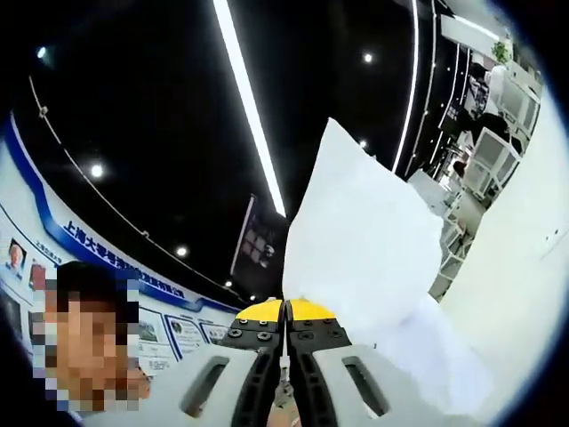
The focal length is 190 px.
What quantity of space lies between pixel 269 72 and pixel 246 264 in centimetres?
190.3

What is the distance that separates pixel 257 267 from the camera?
3.185 ft

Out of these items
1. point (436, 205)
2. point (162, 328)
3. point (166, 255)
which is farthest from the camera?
point (436, 205)

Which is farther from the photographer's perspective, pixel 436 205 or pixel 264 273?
pixel 436 205

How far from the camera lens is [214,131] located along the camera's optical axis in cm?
184.1

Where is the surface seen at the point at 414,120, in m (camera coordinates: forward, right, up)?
(3.596, 3.443, 2.535)

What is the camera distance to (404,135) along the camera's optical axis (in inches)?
131.59

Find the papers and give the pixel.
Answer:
(359, 248)

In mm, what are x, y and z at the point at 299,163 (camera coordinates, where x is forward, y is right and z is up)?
(2790, 218, 810)

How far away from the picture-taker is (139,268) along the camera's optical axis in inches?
68.07

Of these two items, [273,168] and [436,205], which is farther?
[436,205]

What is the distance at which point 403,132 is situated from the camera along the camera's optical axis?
3.281m

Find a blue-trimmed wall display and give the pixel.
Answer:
(52,222)

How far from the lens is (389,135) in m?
3.279

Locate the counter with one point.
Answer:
[524, 294]

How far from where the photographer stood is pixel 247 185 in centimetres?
260.2

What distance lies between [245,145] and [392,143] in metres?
3.328

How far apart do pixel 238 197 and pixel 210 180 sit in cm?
53.5

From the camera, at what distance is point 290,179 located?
2.945m

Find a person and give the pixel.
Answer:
[84, 294]

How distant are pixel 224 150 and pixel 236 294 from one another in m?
3.776
